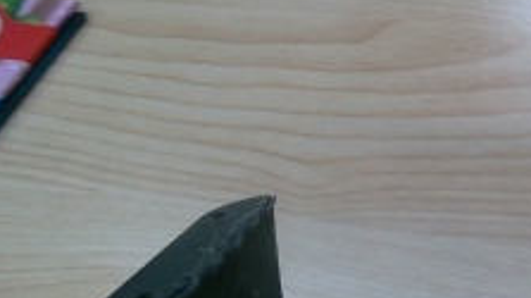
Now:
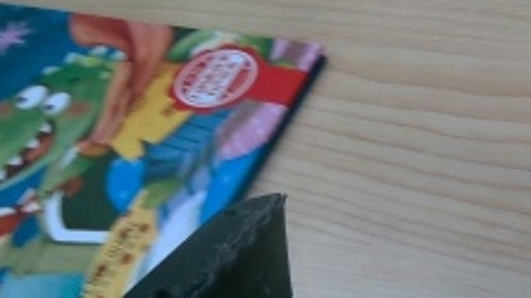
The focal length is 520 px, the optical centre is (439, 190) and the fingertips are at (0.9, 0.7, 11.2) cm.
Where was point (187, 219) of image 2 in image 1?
out of view
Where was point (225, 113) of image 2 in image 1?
out of view
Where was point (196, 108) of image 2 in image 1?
out of view
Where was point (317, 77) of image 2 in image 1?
[74, 34]
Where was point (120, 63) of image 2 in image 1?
out of view
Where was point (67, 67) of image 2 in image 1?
out of view
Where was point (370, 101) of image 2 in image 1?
[125, 55]
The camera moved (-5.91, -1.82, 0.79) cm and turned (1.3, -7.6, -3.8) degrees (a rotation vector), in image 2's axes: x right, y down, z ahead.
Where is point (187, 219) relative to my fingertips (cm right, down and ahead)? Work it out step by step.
Same point in image 1: out of view, so can't triangulate
Depth by eye ≈ 16.6 cm
Right of the camera = (x - centre x) × depth / focal length = (187 - 439) × 16.6 / 520 = -8.0 cm
Down from the camera = (y - centre y) × depth / focal length = (219 - 190) × 16.6 / 520 = 0.9 cm
From the fingertips = (right, down, depth) - fingertips = (-8.0, 0.9, 16.6) - (0.9, 0.7, 11.2) = (-8.9, 0.2, 5.4) cm
Is that point where the fingertips would close? no
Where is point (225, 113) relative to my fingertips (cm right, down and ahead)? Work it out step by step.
Same point in image 1: out of view, so can't triangulate
Depth by eye ≈ 19.1 cm
Right of the camera = (x - centre x) × depth / focal length = (225 - 439) × 19.1 / 520 = -7.9 cm
Down from the camera = (y - centre y) × depth / focal length = (113 - 190) × 19.1 / 520 = -2.8 cm
From the fingertips = (right, down, depth) - fingertips = (-7.9, -2.8, 19.1) - (0.9, 0.7, 11.2) = (-8.8, -3.5, 7.9) cm
Is that point where the fingertips would close? no
